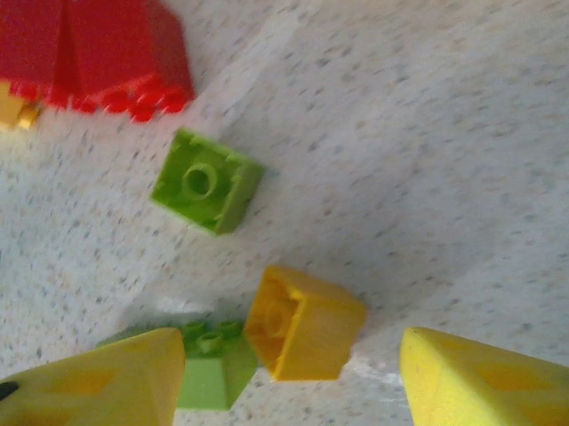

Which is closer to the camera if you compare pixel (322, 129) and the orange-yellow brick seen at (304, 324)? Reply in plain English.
Between pixel (322, 129) and the orange-yellow brick seen at (304, 324), the one that comes first in depth is the orange-yellow brick seen at (304, 324).
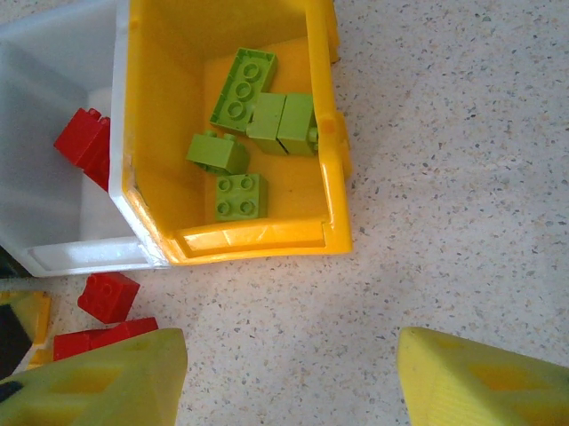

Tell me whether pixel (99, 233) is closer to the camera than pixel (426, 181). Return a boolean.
False
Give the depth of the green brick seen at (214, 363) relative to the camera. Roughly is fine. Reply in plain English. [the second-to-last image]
The camera is separated from the green brick seen at (214, 363) by 12 cm.
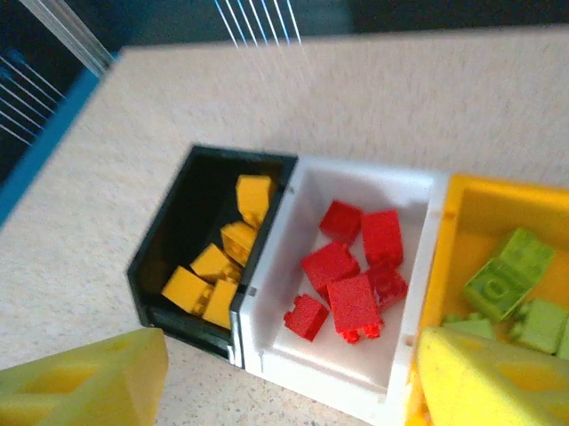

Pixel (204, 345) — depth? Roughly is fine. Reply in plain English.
As far as I can tell, pixel (204, 345) is 30 cm from the camera.
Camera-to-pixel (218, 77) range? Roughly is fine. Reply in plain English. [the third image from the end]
The z-distance from the camera to pixel (218, 77) is 15 cm.
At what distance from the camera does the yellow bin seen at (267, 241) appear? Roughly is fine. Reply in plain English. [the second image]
Looking through the camera, the yellow bin seen at (267, 241) is about 21 cm away.
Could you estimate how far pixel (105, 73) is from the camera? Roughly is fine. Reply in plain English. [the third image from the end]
The camera is separated from pixel (105, 73) by 13 cm.
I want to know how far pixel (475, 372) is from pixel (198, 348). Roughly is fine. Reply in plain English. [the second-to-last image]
The estimated distance from pixel (198, 348) to pixel (475, 372) is 22 cm.
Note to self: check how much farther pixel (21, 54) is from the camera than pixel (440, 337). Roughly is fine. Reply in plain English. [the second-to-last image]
With pixel (440, 337) set to zero depth, pixel (21, 54) sits at 17 cm.
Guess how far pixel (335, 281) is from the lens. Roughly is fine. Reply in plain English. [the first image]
The distance between the lens and pixel (335, 281) is 14 cm.
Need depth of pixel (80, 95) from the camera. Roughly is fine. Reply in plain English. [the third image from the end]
Pixel (80, 95) appears at a camera distance of 15 cm.
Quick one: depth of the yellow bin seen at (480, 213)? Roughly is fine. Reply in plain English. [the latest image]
The depth at the yellow bin seen at (480, 213) is 26 cm.
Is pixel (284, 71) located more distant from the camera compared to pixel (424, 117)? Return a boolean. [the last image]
True
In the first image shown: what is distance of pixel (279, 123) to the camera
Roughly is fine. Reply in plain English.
Seen from the camera, pixel (279, 123) lies at a depth of 15 cm.
